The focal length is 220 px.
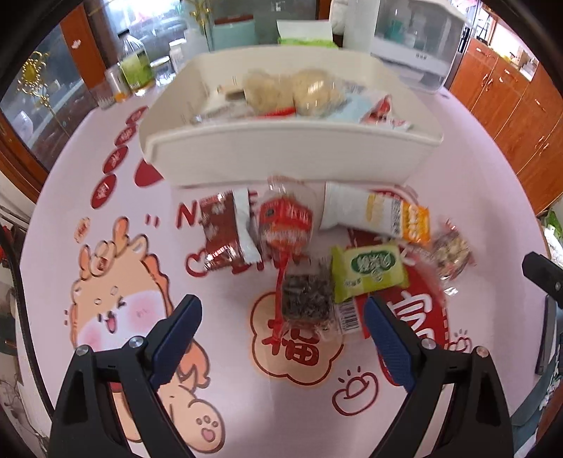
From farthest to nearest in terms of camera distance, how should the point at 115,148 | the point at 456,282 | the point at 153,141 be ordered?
the point at 115,148
the point at 456,282
the point at 153,141

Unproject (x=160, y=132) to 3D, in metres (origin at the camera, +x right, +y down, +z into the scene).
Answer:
(-0.138, -0.123, 0.202)

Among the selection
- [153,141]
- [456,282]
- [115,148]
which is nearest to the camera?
[153,141]

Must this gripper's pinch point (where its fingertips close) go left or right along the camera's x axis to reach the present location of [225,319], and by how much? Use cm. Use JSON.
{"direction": "left", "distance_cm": 4.7}

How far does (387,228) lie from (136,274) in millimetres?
262

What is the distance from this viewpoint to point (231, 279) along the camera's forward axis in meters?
0.19

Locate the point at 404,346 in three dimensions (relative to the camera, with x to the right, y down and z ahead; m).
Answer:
(0.048, 0.041, 0.066)

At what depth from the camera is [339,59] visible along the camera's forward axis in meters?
0.26

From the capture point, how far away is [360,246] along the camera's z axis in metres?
0.20

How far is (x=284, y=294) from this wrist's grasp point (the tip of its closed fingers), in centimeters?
3.6

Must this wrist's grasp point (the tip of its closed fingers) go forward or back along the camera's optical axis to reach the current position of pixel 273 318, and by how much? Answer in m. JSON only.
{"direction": "forward", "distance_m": 0.047}

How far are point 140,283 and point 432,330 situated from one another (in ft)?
1.00

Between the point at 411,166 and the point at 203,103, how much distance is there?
0.33m

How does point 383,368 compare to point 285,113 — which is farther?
point 285,113

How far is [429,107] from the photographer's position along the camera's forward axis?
1.075 feet

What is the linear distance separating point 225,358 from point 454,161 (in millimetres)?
422

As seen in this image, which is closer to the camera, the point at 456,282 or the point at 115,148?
the point at 456,282

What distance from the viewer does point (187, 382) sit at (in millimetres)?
151

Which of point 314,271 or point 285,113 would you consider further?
point 285,113

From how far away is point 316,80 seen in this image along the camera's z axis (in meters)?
0.21

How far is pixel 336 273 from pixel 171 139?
0.606 feet

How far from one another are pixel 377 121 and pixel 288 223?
0.17 meters

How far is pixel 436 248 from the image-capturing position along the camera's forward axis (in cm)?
17.7

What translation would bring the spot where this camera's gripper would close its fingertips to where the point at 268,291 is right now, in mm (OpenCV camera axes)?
(-10, 11, 56)

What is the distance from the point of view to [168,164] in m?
0.19

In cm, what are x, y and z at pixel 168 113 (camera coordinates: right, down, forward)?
(-13.9, -15.6, 21.1)

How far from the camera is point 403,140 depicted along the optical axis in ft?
0.52
